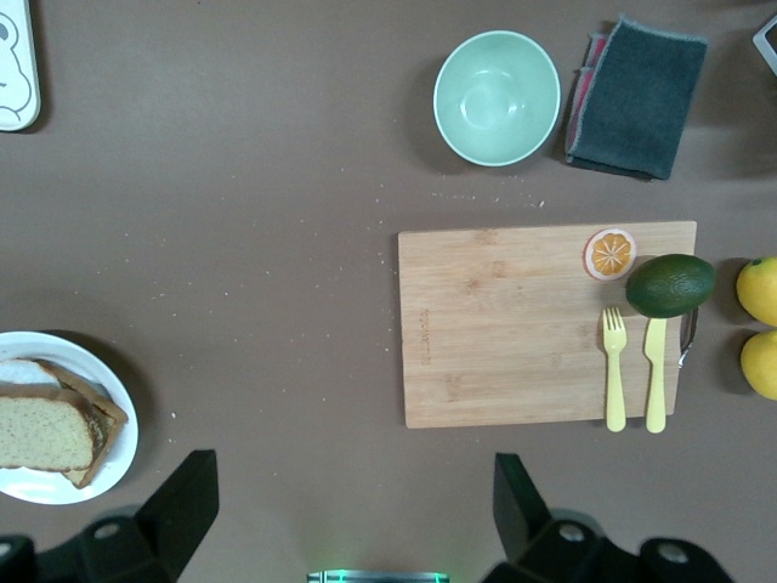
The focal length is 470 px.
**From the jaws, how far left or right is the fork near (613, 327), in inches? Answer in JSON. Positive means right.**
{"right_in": 10.4}

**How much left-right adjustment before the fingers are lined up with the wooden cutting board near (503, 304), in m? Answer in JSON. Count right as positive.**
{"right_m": 0.140}

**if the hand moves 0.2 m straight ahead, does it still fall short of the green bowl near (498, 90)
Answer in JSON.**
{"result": true}

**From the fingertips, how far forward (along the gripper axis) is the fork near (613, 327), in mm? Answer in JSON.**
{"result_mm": 360}

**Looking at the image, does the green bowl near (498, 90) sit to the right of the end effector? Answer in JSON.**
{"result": true}

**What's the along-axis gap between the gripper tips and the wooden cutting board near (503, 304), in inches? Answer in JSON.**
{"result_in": 14.4}

